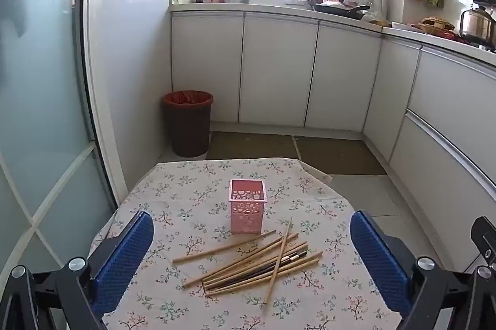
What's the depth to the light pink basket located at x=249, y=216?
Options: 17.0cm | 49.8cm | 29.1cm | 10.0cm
49.8cm
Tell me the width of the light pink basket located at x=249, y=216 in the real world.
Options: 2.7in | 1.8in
2.7in
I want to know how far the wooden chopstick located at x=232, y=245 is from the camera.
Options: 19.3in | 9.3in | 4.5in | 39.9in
19.3in
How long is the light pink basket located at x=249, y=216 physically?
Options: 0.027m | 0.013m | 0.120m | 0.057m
0.120m
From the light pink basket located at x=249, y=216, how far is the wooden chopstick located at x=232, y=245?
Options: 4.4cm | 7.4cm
7.4cm
